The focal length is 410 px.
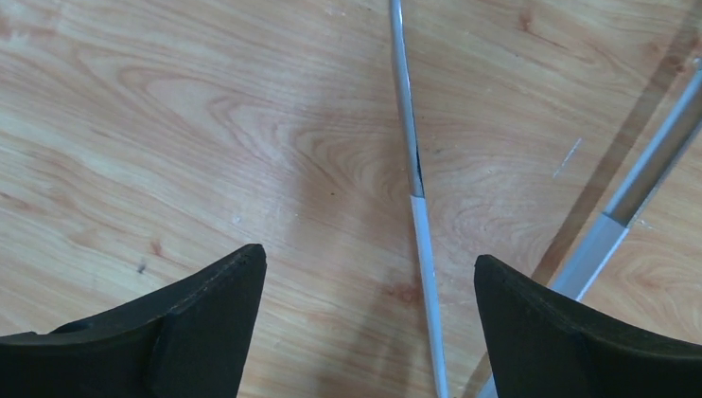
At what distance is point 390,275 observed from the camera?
8.33 inches

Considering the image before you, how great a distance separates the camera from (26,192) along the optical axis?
210 millimetres

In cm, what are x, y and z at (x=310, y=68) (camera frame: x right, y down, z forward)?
(-1.8, -5.9, 18.8)

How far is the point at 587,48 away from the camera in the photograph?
179mm

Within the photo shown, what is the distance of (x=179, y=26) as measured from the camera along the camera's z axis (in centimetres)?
18.6

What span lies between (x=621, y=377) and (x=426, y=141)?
14.5cm

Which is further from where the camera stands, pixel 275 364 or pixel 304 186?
pixel 275 364

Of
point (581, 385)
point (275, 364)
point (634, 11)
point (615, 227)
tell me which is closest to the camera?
point (581, 385)

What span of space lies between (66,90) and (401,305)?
0.193m

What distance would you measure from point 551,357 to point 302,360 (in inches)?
6.66

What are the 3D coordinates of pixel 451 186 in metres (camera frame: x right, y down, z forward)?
(0.049, -0.006, 0.198)

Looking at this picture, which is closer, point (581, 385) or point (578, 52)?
point (581, 385)

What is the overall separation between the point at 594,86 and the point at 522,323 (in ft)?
0.447

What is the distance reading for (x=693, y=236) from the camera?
198 millimetres

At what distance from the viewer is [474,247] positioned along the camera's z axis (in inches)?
8.09

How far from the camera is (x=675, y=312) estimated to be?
20.9 centimetres

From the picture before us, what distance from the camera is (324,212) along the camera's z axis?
20.5cm

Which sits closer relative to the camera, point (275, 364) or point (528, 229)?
point (528, 229)

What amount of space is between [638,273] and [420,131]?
0.138 metres

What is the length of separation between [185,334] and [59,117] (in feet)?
0.539

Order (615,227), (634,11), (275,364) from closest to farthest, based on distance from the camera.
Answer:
(634,11) < (615,227) < (275,364)

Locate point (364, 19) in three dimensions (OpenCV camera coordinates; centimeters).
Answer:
(0.6, -7.9, 18.1)

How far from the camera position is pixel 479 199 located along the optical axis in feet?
0.653
